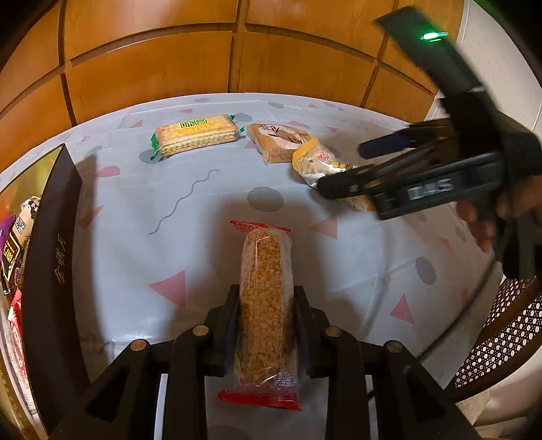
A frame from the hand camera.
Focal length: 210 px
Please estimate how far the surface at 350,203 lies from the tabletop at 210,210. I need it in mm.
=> 126 mm.
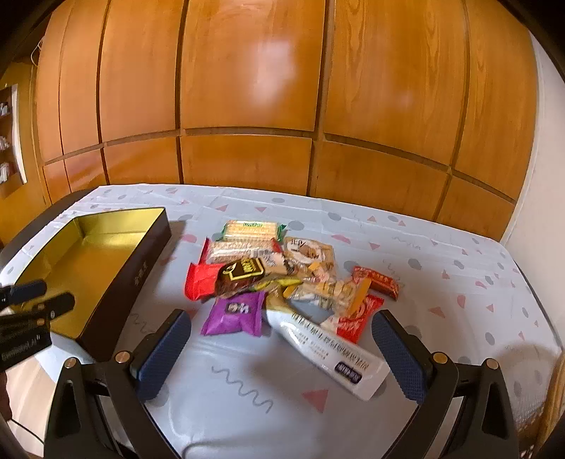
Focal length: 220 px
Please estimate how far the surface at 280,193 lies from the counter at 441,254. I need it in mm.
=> 413 mm.
